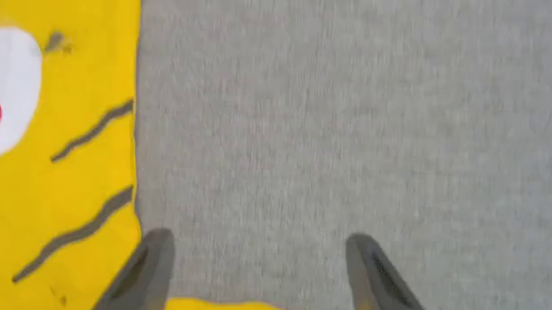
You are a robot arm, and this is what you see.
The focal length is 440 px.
> Is it the spot at pixel (12, 105) or the spot at pixel (307, 228) that's closer to the camera?
[A] the spot at pixel (307, 228)
[B] the spot at pixel (12, 105)
[A] the spot at pixel (307, 228)
> camera to the spot at pixel (121, 1) longer than camera to the spot at pixel (119, 177)?
[A] No
[B] Yes
[B] Yes
> depth from camera for the spot at pixel (532, 245)
[A] 15.0 centimetres
[B] 7.9 centimetres
[A] 15.0 centimetres
